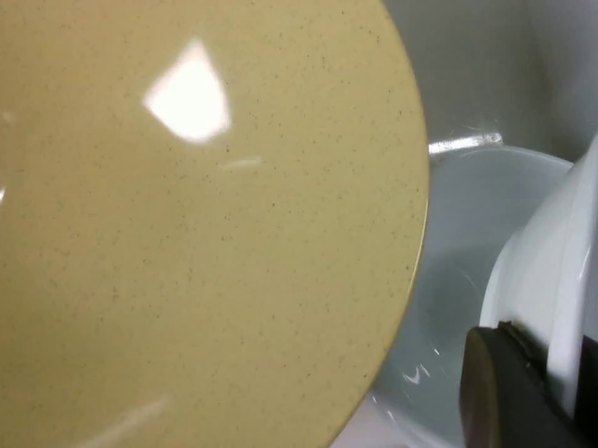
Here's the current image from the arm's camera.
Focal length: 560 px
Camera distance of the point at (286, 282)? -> 7.2 in
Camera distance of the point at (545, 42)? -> 12.2 in
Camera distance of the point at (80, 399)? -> 7.3 in
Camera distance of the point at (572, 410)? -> 3.4 in
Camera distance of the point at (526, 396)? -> 3.5 in
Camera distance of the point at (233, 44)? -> 7.9 in
